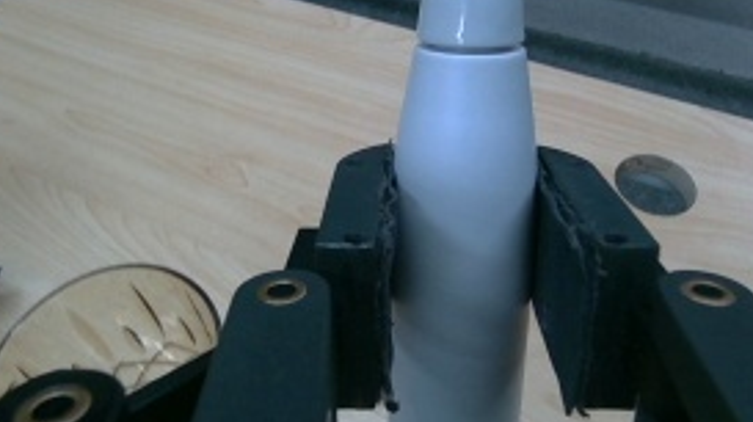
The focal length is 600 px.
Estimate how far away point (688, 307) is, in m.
0.07
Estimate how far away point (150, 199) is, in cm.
36.5
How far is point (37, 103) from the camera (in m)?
0.42
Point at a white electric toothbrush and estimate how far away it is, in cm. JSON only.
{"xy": [464, 147], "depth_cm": 8.7}
